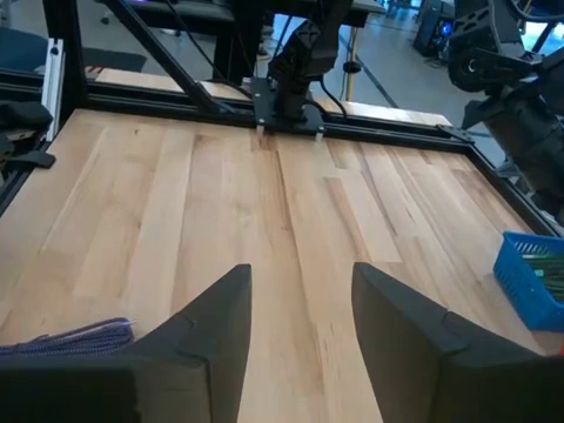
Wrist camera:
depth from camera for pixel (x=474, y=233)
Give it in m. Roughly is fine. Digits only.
0.56
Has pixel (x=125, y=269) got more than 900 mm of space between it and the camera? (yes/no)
No
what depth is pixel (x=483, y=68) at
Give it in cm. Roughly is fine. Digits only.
40
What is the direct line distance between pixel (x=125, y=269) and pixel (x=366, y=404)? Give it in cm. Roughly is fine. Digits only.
26
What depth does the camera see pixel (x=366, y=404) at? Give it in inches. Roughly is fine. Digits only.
13
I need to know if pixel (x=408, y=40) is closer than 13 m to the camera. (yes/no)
Yes
